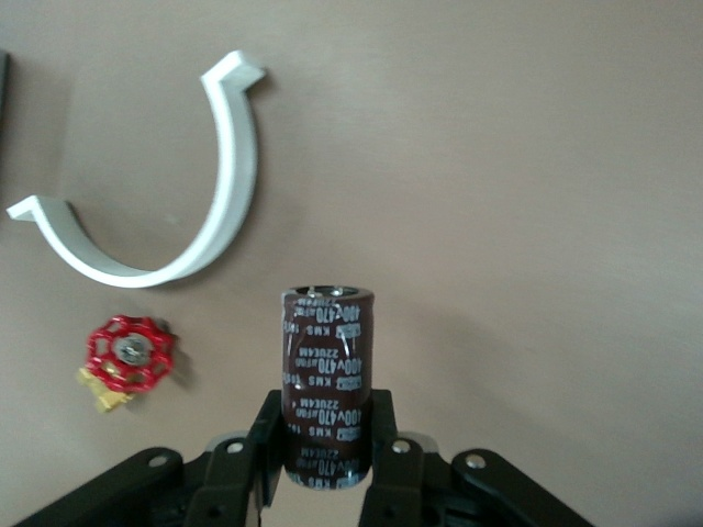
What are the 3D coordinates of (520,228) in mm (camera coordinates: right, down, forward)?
(85, -20, 220)

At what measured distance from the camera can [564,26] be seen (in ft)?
0.66

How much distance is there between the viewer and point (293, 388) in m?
0.13

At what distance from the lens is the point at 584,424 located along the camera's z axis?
0.737ft

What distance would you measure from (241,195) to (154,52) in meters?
0.11

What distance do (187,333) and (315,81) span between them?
0.593 feet

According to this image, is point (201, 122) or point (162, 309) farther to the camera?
point (162, 309)

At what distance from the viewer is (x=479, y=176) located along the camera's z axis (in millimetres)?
221

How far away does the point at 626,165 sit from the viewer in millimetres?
202

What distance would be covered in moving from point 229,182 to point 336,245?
0.07 meters

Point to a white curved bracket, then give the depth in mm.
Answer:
(225, 187), 235 mm

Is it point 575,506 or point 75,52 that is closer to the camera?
point 575,506

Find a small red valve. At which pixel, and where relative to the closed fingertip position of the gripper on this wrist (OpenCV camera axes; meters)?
[130,354], offset (-0.129, -0.009, 0.097)

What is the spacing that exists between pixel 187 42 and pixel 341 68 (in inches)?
3.95

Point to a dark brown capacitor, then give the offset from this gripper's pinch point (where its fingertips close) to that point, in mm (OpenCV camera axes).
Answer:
(326,379), offset (2, -29, -37)

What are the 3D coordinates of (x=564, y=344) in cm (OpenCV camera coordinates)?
(10.9, 4.0, 22.2)

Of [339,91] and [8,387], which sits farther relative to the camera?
[8,387]

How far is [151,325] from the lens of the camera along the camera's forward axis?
0.919ft

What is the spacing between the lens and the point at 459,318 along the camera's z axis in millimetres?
235

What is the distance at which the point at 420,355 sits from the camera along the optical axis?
0.24 metres
